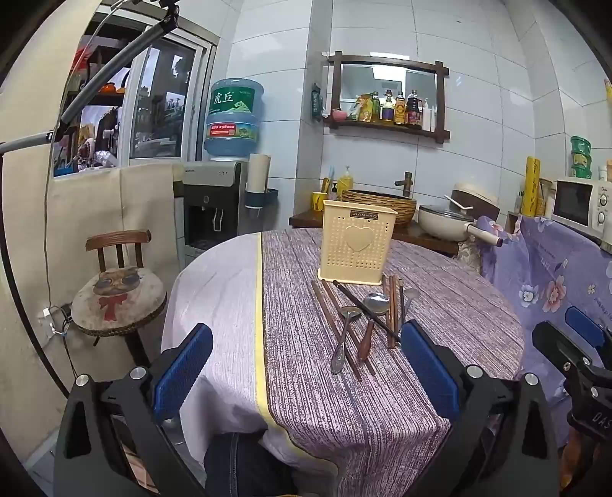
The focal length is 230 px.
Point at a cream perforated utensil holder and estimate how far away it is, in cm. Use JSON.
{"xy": [358, 232], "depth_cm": 43.2}
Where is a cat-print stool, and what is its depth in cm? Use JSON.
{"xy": [122, 299], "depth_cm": 47.3}
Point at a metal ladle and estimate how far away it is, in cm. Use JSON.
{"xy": [349, 313], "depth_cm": 35.2}
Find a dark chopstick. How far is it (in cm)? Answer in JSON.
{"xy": [317, 292], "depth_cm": 41.7}
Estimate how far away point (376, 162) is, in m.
1.30
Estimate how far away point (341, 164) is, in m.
1.38
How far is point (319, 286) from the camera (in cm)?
44.8
